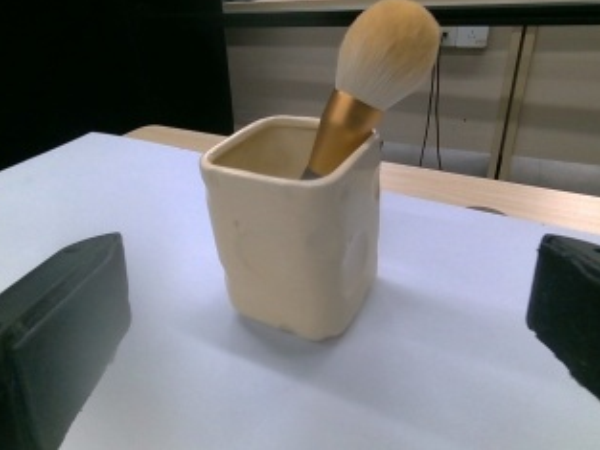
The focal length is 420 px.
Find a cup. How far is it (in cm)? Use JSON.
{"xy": [296, 226], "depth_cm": 19.7}
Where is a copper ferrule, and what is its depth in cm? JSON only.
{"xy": [349, 119], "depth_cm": 21.6}
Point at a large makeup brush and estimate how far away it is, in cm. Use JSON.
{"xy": [390, 46], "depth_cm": 19.5}
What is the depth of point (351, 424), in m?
0.201
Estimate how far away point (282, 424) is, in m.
0.204
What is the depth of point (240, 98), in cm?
180.2
